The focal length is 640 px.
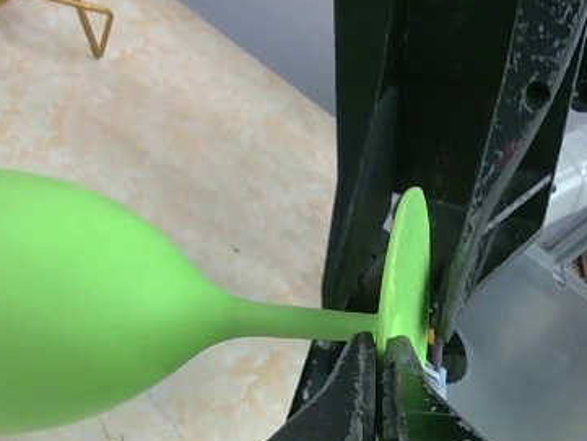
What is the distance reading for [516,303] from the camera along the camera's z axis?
0.709 metres

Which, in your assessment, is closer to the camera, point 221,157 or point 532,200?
point 532,200

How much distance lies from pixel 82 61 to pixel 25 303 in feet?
1.518

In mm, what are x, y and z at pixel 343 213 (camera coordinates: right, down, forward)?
(16, -2, 201)

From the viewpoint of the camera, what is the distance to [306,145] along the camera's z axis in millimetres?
676

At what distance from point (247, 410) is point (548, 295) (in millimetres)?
489

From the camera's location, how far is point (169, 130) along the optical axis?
22.52 inches

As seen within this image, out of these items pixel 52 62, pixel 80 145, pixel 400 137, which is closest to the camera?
pixel 400 137

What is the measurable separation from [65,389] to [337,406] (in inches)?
3.32

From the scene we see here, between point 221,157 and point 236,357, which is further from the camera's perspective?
point 221,157

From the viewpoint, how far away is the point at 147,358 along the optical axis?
15.7 centimetres

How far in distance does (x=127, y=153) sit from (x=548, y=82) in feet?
1.297

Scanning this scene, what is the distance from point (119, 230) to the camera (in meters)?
0.166

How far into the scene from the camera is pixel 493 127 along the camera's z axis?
192 mm

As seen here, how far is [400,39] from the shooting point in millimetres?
217

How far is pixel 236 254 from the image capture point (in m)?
0.517

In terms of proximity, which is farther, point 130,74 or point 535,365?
point 535,365

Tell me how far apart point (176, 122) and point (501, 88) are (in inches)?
16.76

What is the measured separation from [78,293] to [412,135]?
136 mm

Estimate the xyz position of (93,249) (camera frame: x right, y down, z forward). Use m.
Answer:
(-0.047, 0.007, 0.158)

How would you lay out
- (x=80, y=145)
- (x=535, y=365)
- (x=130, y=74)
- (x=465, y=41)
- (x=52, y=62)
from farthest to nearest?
1. (x=535, y=365)
2. (x=130, y=74)
3. (x=52, y=62)
4. (x=80, y=145)
5. (x=465, y=41)

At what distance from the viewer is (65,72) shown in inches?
21.62

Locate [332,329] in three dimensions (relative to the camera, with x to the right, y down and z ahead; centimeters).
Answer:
(1.0, 2.8, 16.4)
